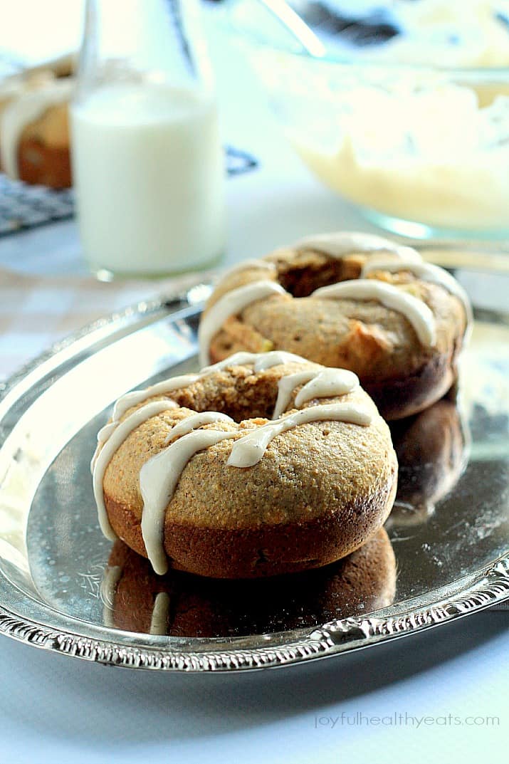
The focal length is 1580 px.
> How far is the white milk in bottle at (149, 178) from me, looking through this camera?
61.8 cm
> Could you check if the donut hole at (232, 394) is closer to the camera than 79 cm?
Yes
> Which is at a greater distance from the camera, the point at (99, 359) or the point at (337, 636)?
The point at (99, 359)
